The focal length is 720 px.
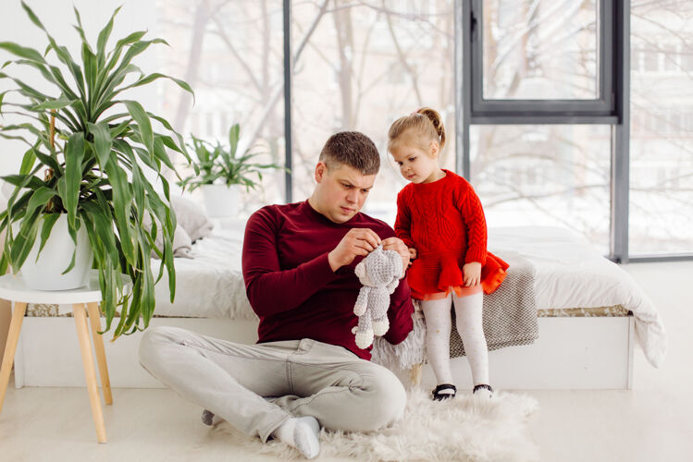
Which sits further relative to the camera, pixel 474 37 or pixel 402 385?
pixel 474 37

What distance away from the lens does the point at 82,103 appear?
76.1 inches

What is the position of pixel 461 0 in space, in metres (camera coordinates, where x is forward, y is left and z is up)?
(4.60, -0.73, 1.47)

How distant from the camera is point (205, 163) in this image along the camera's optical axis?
4.38 m

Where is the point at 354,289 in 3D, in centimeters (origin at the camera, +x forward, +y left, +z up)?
(214, -2, -17)

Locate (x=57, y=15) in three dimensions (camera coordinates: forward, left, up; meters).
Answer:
(3.14, 1.25, 0.94)

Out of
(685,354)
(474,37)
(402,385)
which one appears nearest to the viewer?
(402,385)

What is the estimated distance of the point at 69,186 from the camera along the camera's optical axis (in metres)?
1.78

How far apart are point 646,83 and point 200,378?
149 inches

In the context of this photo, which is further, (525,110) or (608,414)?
(525,110)

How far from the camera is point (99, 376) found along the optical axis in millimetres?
2426

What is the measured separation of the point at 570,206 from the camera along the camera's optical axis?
4.95 meters

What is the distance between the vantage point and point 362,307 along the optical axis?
1993 millimetres

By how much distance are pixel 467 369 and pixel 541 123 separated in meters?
2.67

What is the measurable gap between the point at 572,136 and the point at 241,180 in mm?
2202

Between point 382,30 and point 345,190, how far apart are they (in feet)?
11.2

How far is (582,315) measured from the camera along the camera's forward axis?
2373mm

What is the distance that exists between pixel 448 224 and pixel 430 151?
24 centimetres

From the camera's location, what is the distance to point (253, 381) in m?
2.02

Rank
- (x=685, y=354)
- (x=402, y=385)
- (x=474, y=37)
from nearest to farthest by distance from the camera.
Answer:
(x=402, y=385)
(x=685, y=354)
(x=474, y=37)

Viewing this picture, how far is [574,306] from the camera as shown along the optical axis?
2367mm

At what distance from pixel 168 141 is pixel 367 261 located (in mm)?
657

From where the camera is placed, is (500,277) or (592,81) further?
(592,81)
